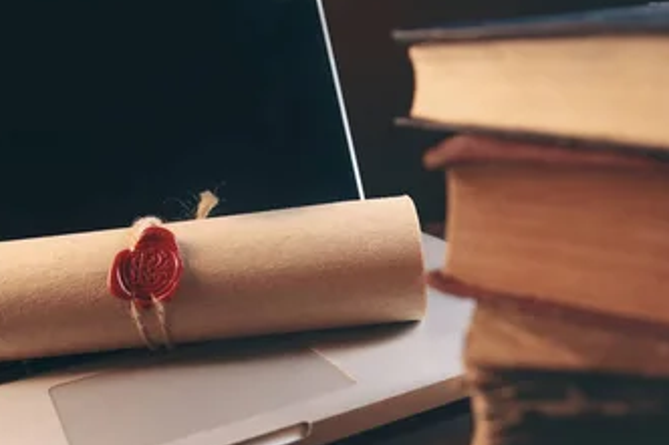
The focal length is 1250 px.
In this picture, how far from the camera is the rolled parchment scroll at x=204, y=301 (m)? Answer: About 0.462 m.
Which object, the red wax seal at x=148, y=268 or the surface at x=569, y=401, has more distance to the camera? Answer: I'd go with the red wax seal at x=148, y=268.
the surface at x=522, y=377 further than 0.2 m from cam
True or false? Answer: true
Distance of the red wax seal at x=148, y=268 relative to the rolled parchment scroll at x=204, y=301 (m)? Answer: ~0.024 m
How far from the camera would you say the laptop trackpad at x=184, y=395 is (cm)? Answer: It's roughly 44.2 cm from the lens.
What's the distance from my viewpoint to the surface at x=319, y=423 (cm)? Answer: Maybe 41.2 cm.
